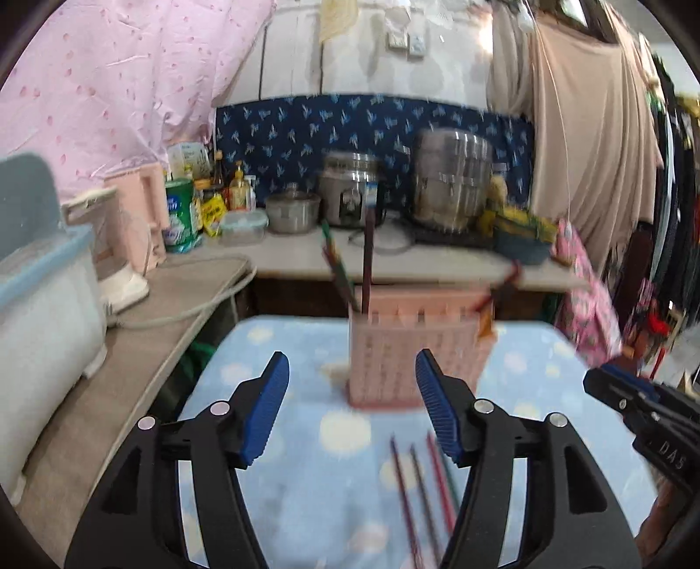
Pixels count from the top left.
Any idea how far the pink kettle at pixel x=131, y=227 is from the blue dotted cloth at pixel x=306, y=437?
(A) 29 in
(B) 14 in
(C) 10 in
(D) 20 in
(D)
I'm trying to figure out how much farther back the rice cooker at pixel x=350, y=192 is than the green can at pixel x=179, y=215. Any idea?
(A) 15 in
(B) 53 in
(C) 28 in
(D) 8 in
(D)
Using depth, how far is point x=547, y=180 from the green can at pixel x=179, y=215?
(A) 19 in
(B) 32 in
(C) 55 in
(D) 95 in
(C)
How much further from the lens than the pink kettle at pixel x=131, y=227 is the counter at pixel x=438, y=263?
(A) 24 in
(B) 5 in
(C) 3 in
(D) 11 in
(D)
